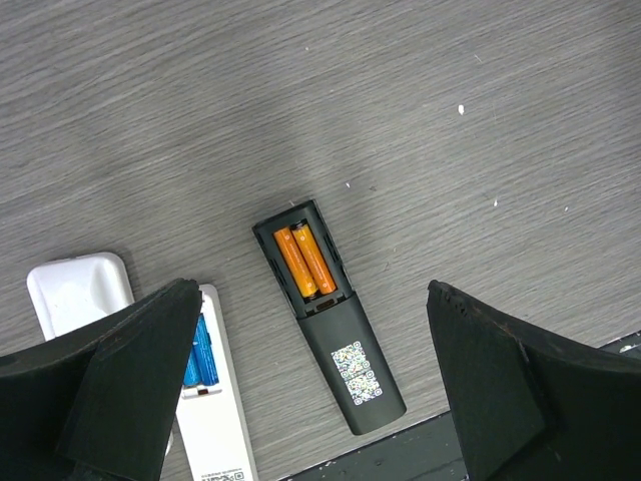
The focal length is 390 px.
which nearer the spot at pixel [443, 320] vs the spot at pixel [257, 42]: The spot at pixel [443, 320].
more distant: the spot at pixel [382, 445] or the spot at pixel [536, 93]: The spot at pixel [382, 445].
the spot at pixel [79, 163] camera distance: 213 mm.
distance from camera to the spot at pixel [338, 262]: 232 mm.
viewer distance to the spot at pixel [345, 220]: 237 mm.
distance from the spot at pixel [382, 445] to the spot at pixel [345, 220]: 160 mm.
